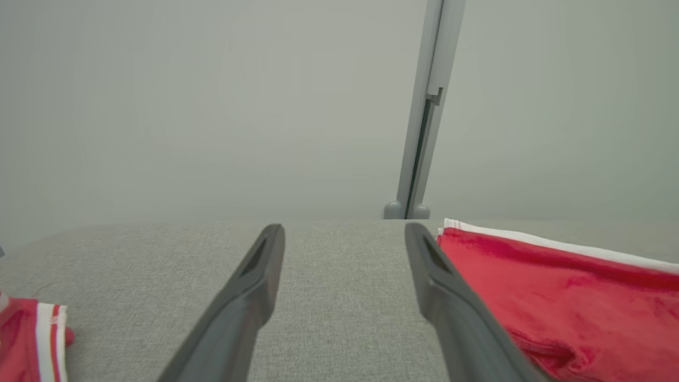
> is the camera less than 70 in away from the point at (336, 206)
Yes.
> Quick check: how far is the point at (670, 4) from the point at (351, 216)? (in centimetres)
79.2 cm.
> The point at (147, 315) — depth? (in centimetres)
23.8 cm.
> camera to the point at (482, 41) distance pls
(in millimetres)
587 mm.
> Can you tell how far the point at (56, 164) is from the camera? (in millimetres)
653 mm.
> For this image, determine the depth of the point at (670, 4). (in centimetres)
56.3 cm.
